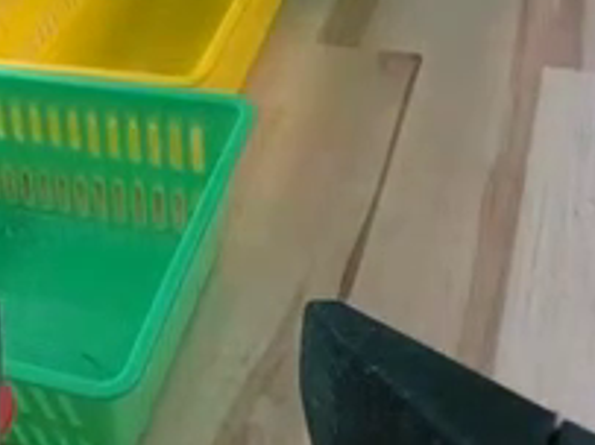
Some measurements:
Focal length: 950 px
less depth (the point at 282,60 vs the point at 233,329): The point at 233,329.
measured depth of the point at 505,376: 284 millimeters.
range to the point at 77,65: 397 millimeters.
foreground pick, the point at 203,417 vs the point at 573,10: The point at 203,417.
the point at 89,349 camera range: 288 millimeters.
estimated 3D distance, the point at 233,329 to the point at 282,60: 143 millimeters.
